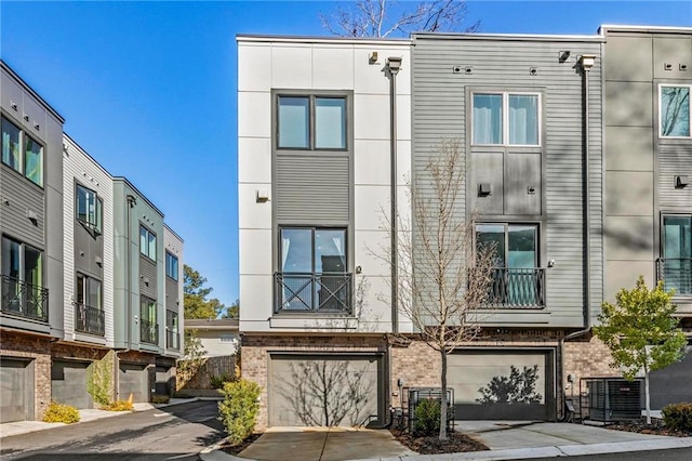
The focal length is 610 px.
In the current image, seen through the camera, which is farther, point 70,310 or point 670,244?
point 70,310

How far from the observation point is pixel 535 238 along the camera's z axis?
1415 cm

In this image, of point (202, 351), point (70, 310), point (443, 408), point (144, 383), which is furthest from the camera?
point (202, 351)

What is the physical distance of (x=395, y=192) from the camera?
45.5 ft

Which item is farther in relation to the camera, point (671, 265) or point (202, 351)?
point (202, 351)

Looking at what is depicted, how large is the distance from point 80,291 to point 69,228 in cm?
238

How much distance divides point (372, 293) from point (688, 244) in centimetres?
744

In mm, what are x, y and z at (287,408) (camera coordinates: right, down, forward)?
(-1348, 4069, 14039)

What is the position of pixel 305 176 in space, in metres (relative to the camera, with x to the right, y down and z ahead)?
(-0.92, -1.21, 13.91)

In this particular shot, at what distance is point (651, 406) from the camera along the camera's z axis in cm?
1418

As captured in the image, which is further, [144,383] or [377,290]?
[144,383]

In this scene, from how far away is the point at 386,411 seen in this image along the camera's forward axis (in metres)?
14.0

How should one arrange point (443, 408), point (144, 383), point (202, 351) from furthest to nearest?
point (202, 351), point (144, 383), point (443, 408)

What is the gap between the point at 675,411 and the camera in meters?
11.2

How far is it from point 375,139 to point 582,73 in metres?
5.05

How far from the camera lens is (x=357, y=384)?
46.3ft

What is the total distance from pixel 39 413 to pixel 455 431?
12.8m

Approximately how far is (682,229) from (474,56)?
6305 millimetres

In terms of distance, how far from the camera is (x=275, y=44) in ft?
45.8

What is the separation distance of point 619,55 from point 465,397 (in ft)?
28.6

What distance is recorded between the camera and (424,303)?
43.5ft

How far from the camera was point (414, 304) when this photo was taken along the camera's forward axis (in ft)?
43.7

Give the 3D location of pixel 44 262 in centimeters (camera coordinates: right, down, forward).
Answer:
(-894, 95, 1822)
